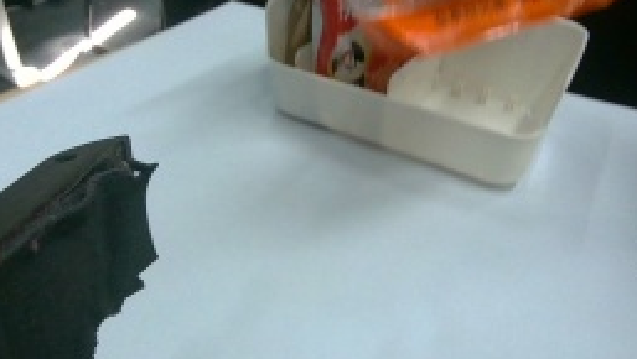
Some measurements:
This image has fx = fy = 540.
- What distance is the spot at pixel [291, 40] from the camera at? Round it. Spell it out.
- forty-three centimetres
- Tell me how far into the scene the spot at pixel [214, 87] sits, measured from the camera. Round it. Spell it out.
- forty-nine centimetres
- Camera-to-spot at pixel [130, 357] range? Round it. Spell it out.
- twenty-seven centimetres
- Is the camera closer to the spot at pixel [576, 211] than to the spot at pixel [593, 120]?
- yes
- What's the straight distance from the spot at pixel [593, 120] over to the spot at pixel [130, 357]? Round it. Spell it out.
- forty-three centimetres
